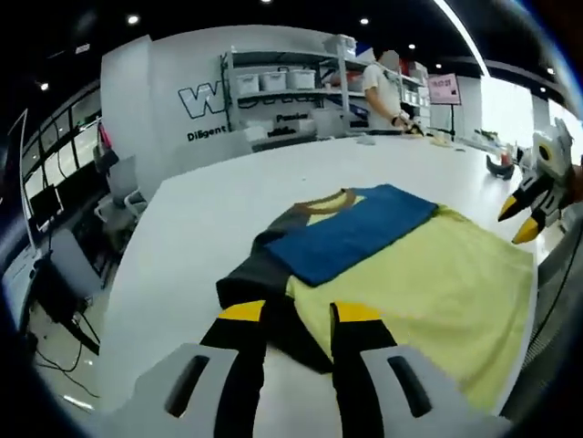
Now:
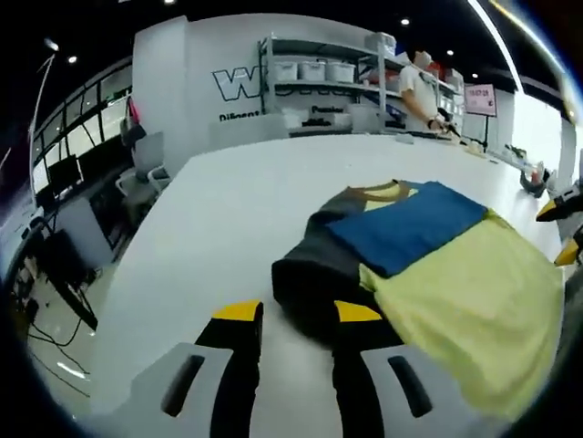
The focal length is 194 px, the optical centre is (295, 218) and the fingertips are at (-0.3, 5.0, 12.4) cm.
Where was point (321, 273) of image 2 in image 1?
[255, 288]
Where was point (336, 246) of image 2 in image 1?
[271, 263]
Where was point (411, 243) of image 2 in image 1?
[345, 252]
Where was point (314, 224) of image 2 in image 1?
[258, 245]
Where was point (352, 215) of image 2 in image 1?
[292, 232]
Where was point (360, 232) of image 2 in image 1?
[295, 248]
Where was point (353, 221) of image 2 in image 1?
[291, 238]
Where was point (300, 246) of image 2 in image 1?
[242, 266]
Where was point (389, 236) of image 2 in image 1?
[323, 248]
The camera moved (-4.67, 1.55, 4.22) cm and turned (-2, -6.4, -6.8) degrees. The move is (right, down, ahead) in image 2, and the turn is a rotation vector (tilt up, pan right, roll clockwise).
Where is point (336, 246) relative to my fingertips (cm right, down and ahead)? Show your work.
In image 1: (271, 263)
Lens distortion: small
Corrected for the turn = (271, 263) rotated by (2, 6.4, 6.8) degrees = (288, 254)
Shift in x = 288 − 336 = -48 px
Pixels from centre = 288 − 295 = -7 px
Depth = (focal length × move right − pixels from centre × move ahead) ÷ shift = (194 × (-4.67) − (-7) × 4.22) ÷ (-48) = (-905.98 − (-29.54)) ÷ (-48) = -876.44 ÷ (-48) = 18.3 cm
Right of the camera = (x − centre x) × depth ÷ focal length = (336 − 295) × 18.3 ÷ 194 = 3.9 cm
Down from the camera = (y − centre y) × depth ÷ focal length = (246 − 218) × 18.3 ÷ 194 = 2.6 cm
From the fingertips = (right, down, depth) − fingertips = (3.9, 2.6, 18.3) − (-0.3, 5.0, 12.4) = (4.2, -2.4, 5.9) cm
Between the fingers? no
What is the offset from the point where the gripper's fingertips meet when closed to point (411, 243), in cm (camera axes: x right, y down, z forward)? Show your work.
In image 1: (345, 252)
Lens distortion: too large to triangulate
Depth by eye ≈ 19.1 cm
Right of the camera ≈ 13.2 cm
Down from the camera ≈ 2.8 cm
From the fingertips = (right, down, depth) − fingertips = (13.2, 2.8, 19.1) − (-0.3, 5.0, 12.4) = (13.5, -2.2, 6.7) cm
Between the fingers? no
